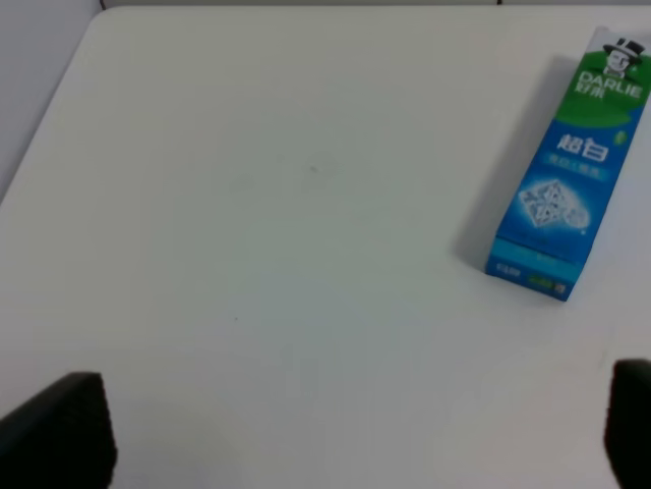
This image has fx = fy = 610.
The distance from the camera to the spot at pixel (515,359) comes out to thirty-eight centimetres.
Of the spot at pixel (533,386) and the spot at pixel (202,132), nearest the camera position is the spot at pixel (533,386).
From the viewpoint of this photo, the spot at pixel (449,434) is thirty-five centimetres away.
The spot at pixel (422,467) appears at a camera distance of thirty-four centimetres.
The spot at pixel (169,295) has a depth from the camera of forty-one centimetres.
Seen from the camera, the spot at pixel (482,361) lies at a depth of thirty-eight centimetres.
Straight-line distance, the spot at pixel (533,386) to the spot at pixel (515,359): two centimetres.
The real-world distance between the spot at pixel (202,132) and the spot at pixel (449,434) is approximately thirty-one centimetres.
